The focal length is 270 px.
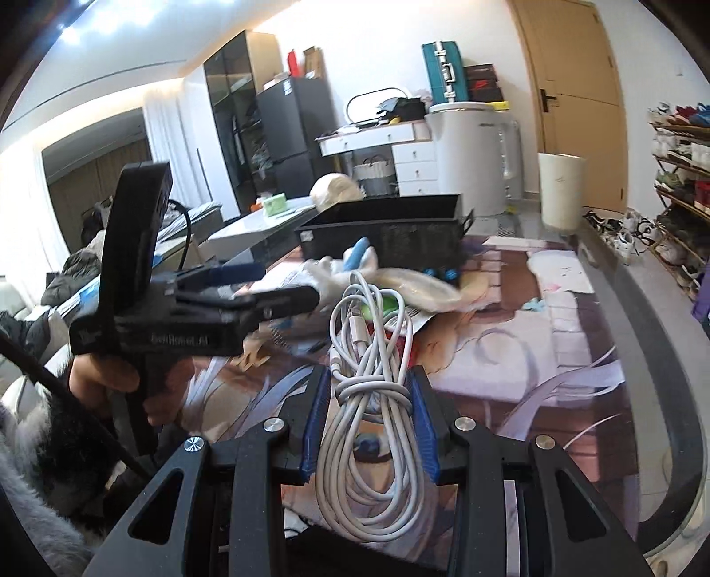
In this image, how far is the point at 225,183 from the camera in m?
2.790

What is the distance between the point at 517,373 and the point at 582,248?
0.282 m

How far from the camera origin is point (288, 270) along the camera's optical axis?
0.386 m

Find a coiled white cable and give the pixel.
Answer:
(371, 355)

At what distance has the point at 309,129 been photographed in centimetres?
206.4

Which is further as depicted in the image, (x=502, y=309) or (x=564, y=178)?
(x=564, y=178)

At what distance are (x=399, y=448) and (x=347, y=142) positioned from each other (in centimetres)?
240.6

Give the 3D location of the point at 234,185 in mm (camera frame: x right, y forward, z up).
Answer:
(-1613, 2760, 1473)

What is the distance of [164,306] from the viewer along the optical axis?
11.3 cm

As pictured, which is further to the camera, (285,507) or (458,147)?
(458,147)

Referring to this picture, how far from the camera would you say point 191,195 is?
2958 millimetres

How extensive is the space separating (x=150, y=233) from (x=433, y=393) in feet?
0.546

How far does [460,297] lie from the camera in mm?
227

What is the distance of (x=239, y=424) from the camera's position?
0.170m

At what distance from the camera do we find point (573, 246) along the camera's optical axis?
31.0 cm

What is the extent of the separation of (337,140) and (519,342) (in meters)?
2.378

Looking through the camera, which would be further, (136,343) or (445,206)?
(445,206)

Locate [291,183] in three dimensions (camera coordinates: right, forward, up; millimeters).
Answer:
(-756, 2421, 1219)

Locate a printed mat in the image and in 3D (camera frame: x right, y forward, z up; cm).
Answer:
(533, 337), at (13.3, 19.1, -2.5)
